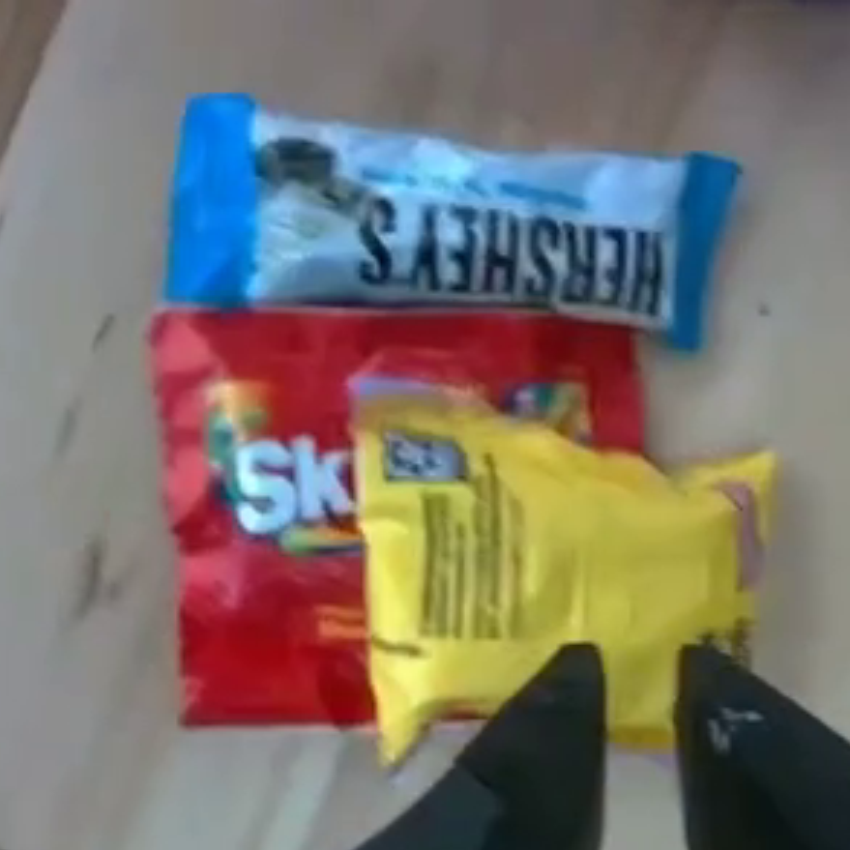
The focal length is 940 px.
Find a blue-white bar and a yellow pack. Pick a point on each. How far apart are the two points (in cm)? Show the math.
Blue-white bar: pixel (456, 248), depth ≈ 15.2 cm
Yellow pack: pixel (543, 567), depth ≈ 14.5 cm
Offset across the image ≈ 5.3 cm
Depth offset = 15.2 - 14.5 = 0.7 cm
Straight-line distance = √(offset across the image² + depth offset²) = √(5.3² + 0.7²) = 5.3 cm
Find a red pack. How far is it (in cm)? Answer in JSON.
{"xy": [256, 581], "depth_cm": 15.4}
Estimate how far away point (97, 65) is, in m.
0.149
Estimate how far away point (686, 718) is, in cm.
9.5
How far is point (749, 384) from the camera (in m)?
0.178
